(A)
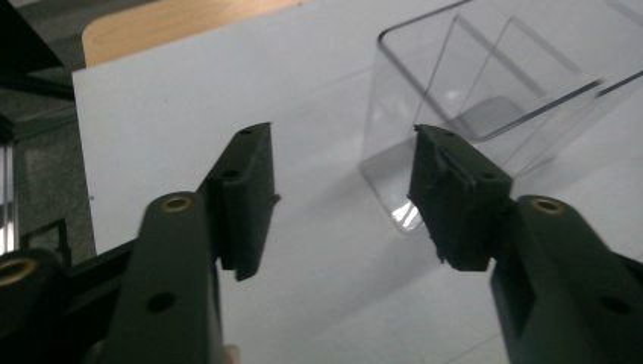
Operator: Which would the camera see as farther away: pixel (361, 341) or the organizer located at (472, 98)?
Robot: the organizer located at (472, 98)
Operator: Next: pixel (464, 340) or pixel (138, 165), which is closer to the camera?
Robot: pixel (464, 340)
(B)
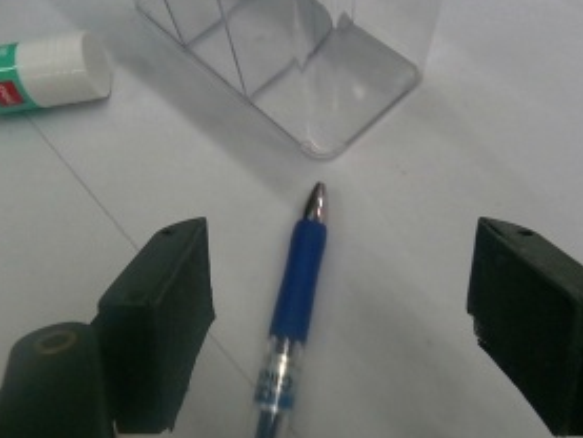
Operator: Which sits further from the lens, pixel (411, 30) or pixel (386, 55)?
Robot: pixel (386, 55)
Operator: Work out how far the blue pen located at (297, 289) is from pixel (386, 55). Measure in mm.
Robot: 106 millimeters
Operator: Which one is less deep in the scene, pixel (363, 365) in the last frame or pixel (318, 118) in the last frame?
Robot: pixel (363, 365) in the last frame
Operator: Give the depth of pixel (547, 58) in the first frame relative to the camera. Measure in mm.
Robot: 204 millimeters
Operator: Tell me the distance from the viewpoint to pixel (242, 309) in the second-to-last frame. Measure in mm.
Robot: 179 millimeters
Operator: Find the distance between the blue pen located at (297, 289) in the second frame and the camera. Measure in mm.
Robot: 142 millimeters
